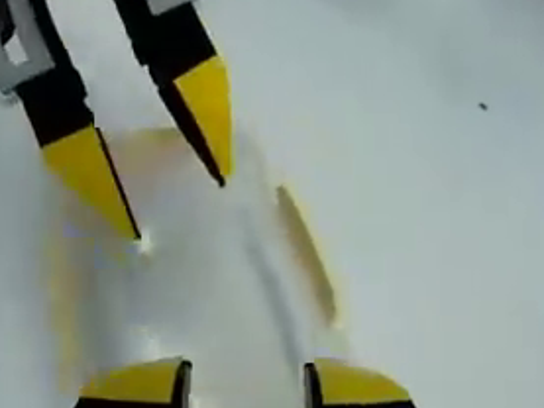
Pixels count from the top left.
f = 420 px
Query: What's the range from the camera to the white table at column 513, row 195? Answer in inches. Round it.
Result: It's roughly 13 inches from the lens.
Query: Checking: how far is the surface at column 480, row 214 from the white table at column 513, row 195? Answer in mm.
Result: It comes to 53 millimeters.
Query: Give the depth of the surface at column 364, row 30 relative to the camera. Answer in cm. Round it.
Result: That's 45 centimeters.
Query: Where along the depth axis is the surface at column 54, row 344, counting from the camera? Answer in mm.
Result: Approximately 203 millimeters.
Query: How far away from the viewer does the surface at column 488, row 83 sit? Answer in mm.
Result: Around 430 millimeters.
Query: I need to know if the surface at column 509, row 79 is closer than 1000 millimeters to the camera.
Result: yes
